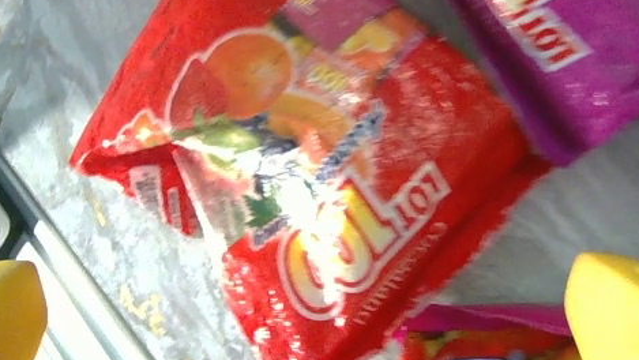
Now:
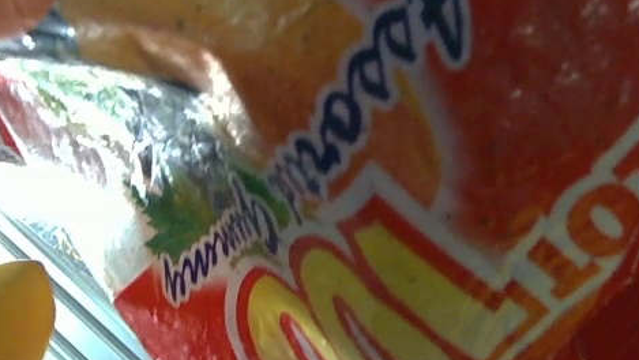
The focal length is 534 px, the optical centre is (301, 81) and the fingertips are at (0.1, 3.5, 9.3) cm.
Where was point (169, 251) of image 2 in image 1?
[258, 225]
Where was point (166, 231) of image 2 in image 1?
[258, 217]
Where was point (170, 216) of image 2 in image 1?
[261, 210]
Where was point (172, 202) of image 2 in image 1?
[264, 203]
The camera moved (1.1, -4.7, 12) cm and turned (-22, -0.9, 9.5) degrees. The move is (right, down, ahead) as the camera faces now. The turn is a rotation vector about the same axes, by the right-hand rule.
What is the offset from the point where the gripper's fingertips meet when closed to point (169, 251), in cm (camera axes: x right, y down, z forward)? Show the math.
Match in image 1: (258, 225)
Lens distortion: small
With the camera's turn undone = (258, 225) rotated by (22, 0.9, -9.5) degrees = (274, 21)
Parallax in y = 21 - 251 = -230 px
Pixels from centre = 21 - 81 = -60 px
Depth = (focal length * move down - pixels from centre * move ahead) / parallax = (534 * (-4.7) - (-60) * 12) / (-230) = (-2509.8 - (-720)) / (-230) = -1789.8 / (-230) = 7.8 cm
Right of the camera = (x - centre x) * depth / focal length = (169 - 301) * 7.8 / 534 = -1.9 cm
Down from the camera = (y - centre y) * depth / focal length = (251 - 81) * 7.8 / 534 = 2.5 cm
Offset = (right, down, depth) - fingertips = (-1.9, 2.5, 7.8) - (0.1, 3.5, 9.3) = (-2.0, -1.0, -1.5) cm
Is that point where the fingertips would close? maybe
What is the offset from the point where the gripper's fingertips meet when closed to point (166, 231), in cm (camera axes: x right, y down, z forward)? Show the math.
Match in image 1: (258, 217)
Lens distortion: small
With the camera's turn undone = (258, 217) rotated by (22, 0.9, -9.5) degrees = (273, 14)
Parallax in y = 14 - 231 = -217 px
Pixels from centre = 14 - 81 = -67 px
Depth = (focal length * move down - pixels from centre * move ahead) / parallax = (534 * (-4.7) - (-67) * 12) / (-217) = (-2509.8 - (-804)) / (-217) = -1705.8 / (-217) = 7.9 cm
Right of the camera = (x - centre x) * depth / focal length = (166 - 301) * 7.9 / 534 = -2.0 cm
Down from the camera = (y - centre y) * depth / focal length = (231 - 81) * 7.9 / 534 = 2.2 cm
Offset = (right, down, depth) - fingertips = (-2.0, 2.2, 7.9) - (0.1, 3.5, 9.3) = (-2.1, -1.3, -1.4) cm
Is that point where the fingertips would close? no
